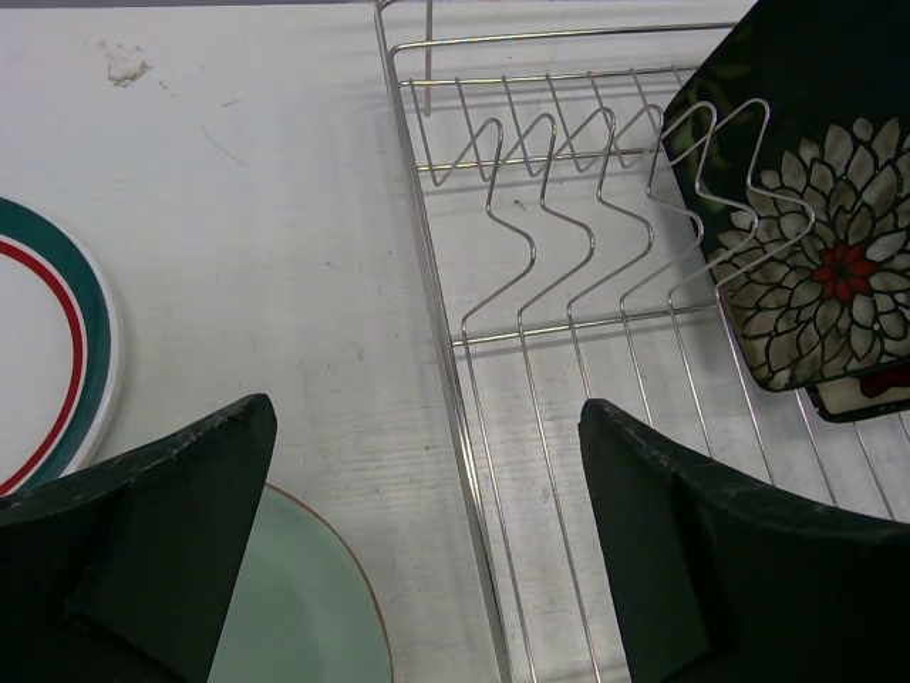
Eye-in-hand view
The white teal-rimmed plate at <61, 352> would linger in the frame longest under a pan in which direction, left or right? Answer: left
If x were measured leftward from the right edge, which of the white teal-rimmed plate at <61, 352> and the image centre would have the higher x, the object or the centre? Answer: the object
